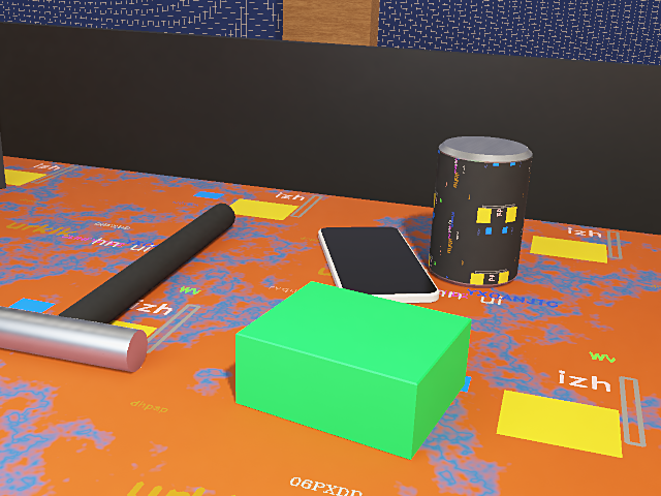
Of the phone at 377,264 and the box at 353,366, the one in front from the camera's view is the box.
The picture puts the hammer at 102,306 at a depth of 53 cm.
From the lens, the can at 479,211 is about 61 cm away.
In this image, the depth of pixel 449,265 is roughly 64 cm.
Taking depth into account, pixel 441,349 and the phone at 377,264 are 23 cm apart.
